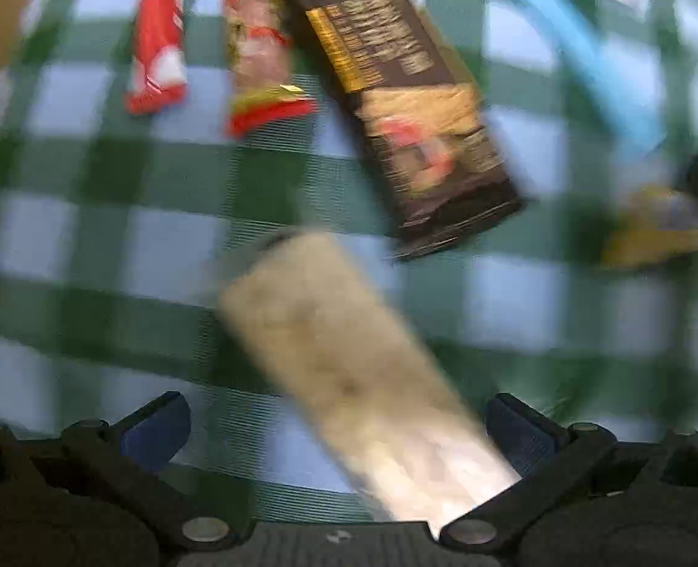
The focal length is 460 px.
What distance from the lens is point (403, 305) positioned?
0.525ft

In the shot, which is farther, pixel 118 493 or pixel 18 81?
pixel 18 81

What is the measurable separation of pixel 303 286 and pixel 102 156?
98 millimetres

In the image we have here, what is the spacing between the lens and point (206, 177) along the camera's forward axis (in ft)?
0.522

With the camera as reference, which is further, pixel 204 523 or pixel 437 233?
pixel 437 233

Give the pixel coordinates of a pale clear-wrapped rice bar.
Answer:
(349, 368)

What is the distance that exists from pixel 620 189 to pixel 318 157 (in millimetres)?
129

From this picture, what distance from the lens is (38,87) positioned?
0.515 ft

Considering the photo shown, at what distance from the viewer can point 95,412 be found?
0.492 feet

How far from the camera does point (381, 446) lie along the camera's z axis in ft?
0.459

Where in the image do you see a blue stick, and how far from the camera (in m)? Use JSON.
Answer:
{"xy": [581, 57], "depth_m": 0.172}

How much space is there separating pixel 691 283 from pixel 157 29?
26.2 cm

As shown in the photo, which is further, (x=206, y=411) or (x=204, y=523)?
(x=206, y=411)

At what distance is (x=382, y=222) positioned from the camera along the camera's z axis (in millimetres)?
162

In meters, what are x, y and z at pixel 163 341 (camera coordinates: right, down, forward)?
(-0.067, 0.021, 0.154)

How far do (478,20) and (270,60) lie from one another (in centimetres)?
9.2

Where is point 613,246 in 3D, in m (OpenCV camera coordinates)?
(0.110, -0.015, 0.166)

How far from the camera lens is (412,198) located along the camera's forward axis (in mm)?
154

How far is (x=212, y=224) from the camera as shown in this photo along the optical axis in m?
0.158

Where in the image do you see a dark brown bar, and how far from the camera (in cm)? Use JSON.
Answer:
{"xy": [410, 106], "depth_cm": 15.6}
